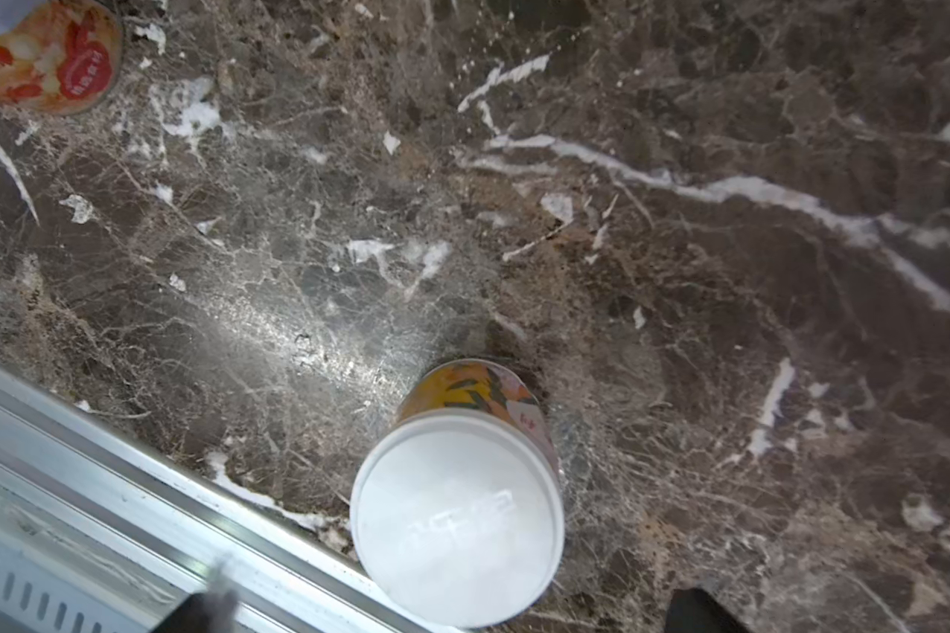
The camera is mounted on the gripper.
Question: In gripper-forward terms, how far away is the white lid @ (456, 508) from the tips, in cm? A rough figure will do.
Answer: 5 cm

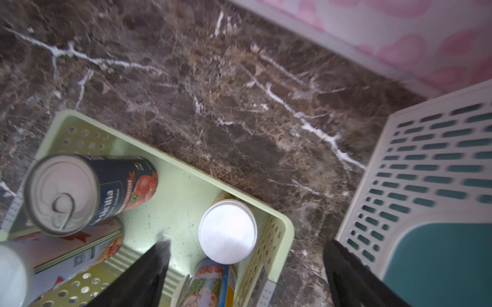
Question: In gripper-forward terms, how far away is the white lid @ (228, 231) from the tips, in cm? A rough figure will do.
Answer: 8 cm

